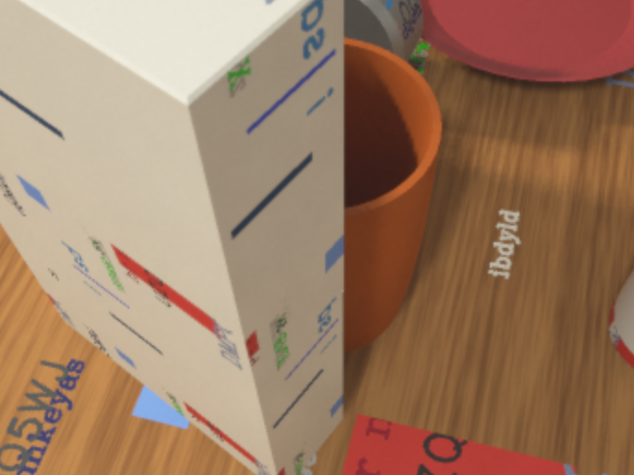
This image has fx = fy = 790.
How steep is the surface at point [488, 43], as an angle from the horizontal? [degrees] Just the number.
0

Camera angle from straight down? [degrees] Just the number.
33

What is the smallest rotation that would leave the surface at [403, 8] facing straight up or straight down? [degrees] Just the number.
59

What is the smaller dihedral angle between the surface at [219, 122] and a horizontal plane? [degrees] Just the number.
90

